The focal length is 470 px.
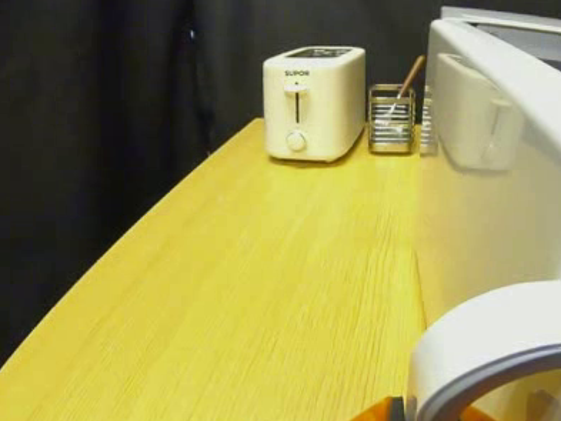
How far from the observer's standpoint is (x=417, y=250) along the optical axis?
0.407m

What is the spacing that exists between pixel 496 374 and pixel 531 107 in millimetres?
86

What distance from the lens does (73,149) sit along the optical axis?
0.623 m

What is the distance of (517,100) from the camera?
12.4 cm

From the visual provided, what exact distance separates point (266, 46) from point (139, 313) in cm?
63.7

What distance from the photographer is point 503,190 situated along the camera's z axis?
14.0 centimetres

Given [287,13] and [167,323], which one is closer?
[167,323]

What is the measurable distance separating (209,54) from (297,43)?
0.584 ft

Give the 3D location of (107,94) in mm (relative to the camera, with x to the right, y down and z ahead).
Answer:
(-287, -201, 675)

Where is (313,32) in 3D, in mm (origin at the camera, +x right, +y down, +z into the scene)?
(42, -373, 791)

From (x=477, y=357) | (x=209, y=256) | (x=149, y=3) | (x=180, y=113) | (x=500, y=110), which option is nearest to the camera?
(x=477, y=357)

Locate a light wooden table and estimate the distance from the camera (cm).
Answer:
(221, 318), 37.9 cm

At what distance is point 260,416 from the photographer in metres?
0.283

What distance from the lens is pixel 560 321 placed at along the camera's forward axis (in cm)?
8.3

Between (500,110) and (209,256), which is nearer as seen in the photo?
(500,110)

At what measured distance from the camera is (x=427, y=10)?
70.2 cm

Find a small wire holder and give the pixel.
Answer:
(391,116)

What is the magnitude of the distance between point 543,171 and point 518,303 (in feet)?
0.135

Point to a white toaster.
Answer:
(314, 100)

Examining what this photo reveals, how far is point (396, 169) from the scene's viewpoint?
2.038 ft
